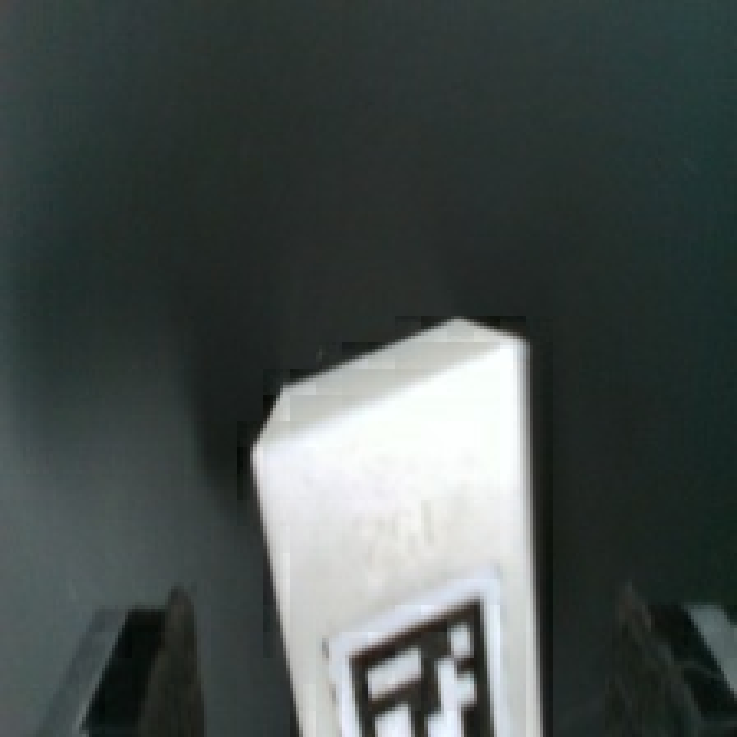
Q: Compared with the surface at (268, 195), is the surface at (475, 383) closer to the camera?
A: Yes
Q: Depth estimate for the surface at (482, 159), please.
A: About 9.5cm
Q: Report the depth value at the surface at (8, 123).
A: About 8.4cm
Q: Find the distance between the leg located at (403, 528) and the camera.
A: About 7.1cm
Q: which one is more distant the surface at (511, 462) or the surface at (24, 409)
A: The surface at (24, 409)
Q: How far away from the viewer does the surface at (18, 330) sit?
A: About 9.1cm
